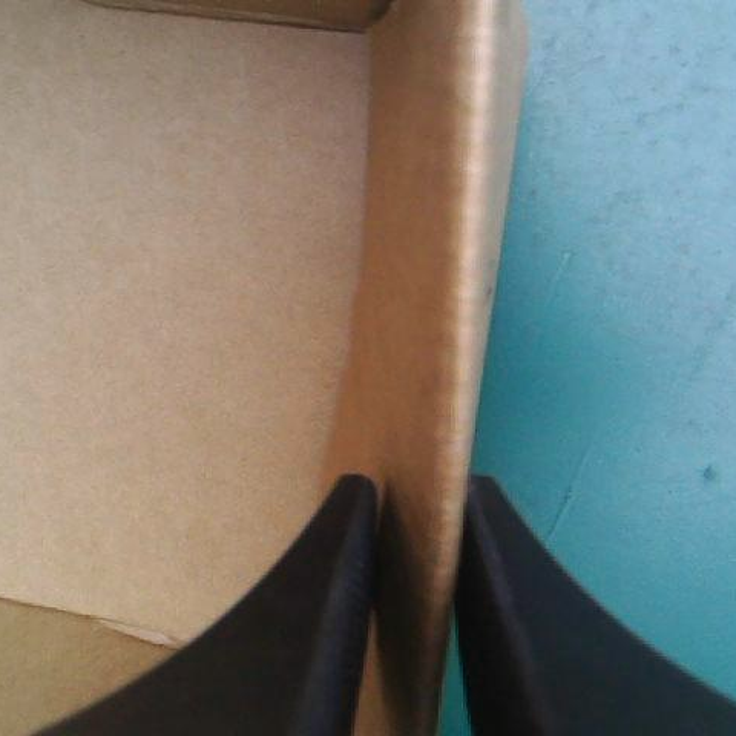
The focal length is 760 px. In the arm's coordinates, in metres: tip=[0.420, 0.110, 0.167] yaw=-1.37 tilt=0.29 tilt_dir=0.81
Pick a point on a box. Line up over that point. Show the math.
Box: pixel (210, 236)
Spot straight below the gripper: (415, 531)
Gap right in the image ≈ -0.067 m
Gap up in the image ≈ 0.046 m
Image right, in the arm's axes = (cos(yaw), sin(yaw)) = (cos(-1.37), sin(-1.37)) = (0.199, -0.980)
Image up, in the arm's axes = (-sin(yaw), cos(yaw)) = (0.980, 0.199)
Move = gap right · image right + gap up · image up = -0.067 · (0.199, -0.980) + 0.046 · (0.980, 0.199) = (0.032, 0.075) m
Goal = tip + move = (0.420, 0.110) + (0.032, 0.075) = (0.452, 0.185) m
Length of the move = √(0.032² + 0.075²) = 0.082 m
Already lined up (within 0.02 m)? 0.082 ≥ 0.02, so no
